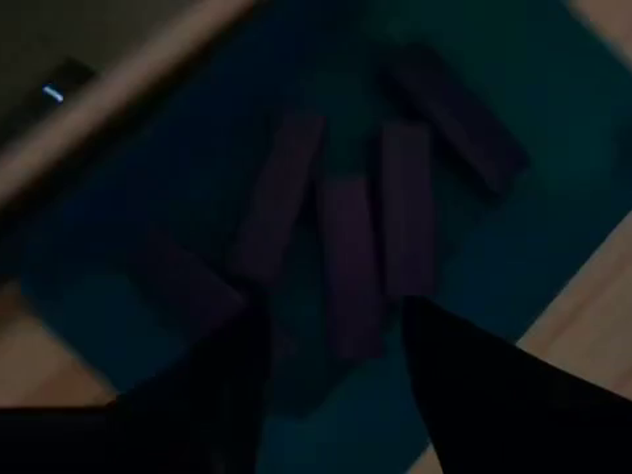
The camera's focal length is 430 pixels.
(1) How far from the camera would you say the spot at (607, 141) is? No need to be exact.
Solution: 0.16 m
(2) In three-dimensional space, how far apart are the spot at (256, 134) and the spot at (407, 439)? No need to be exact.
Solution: 0.13 m
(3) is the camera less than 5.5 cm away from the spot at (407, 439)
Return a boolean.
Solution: false
